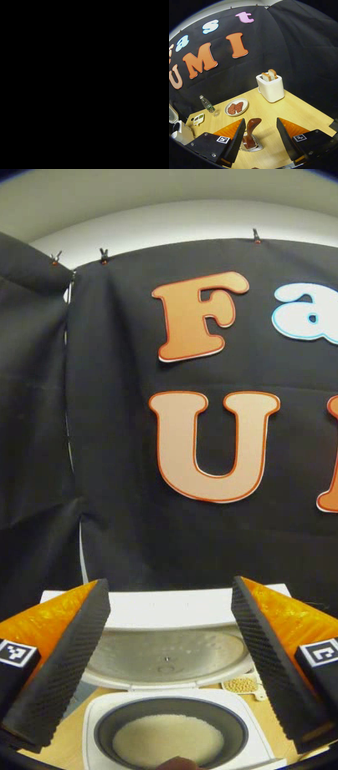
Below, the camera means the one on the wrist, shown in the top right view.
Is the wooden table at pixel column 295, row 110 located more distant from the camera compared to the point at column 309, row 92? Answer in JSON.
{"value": false}
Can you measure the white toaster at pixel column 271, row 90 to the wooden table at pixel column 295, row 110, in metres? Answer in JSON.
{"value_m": 0.189}
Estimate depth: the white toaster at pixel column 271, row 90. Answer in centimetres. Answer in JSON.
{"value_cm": 41.8}
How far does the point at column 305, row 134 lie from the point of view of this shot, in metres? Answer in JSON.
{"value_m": 0.058}
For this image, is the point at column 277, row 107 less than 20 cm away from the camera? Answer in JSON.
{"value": false}
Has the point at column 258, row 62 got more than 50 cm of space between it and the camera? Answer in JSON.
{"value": true}
